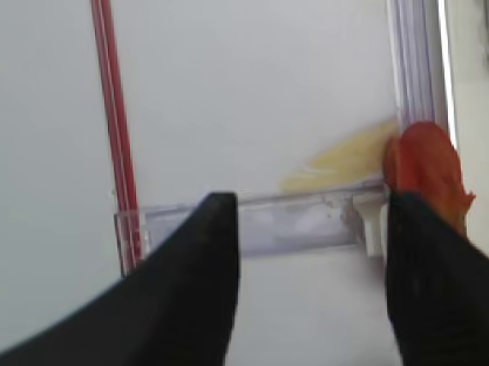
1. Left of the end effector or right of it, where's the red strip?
left
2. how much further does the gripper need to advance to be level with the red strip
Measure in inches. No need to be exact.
8 inches
